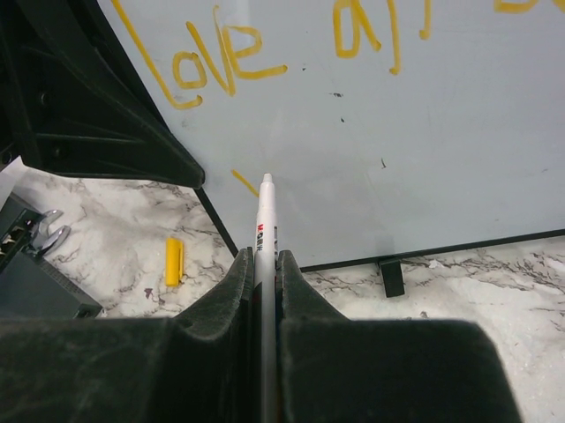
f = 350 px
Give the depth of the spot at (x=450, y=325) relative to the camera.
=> 3.4 cm
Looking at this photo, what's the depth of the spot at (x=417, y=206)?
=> 20.8 cm
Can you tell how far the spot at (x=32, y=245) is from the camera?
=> 34.6 cm
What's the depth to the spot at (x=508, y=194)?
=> 19.9 cm
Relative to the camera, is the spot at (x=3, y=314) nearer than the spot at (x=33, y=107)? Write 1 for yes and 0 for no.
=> 0
